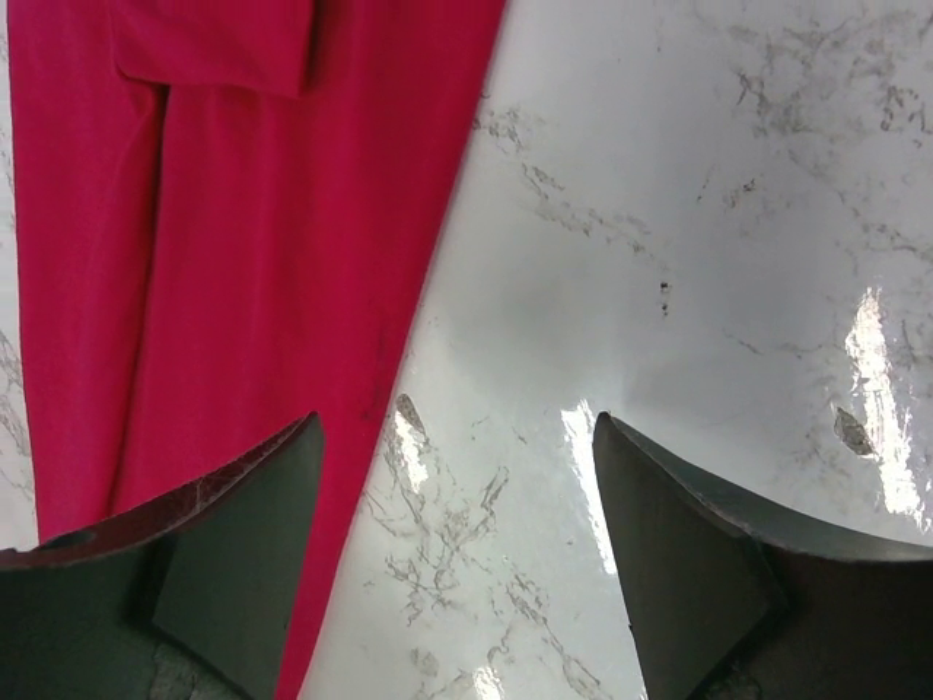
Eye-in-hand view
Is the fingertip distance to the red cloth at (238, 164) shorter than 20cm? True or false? true
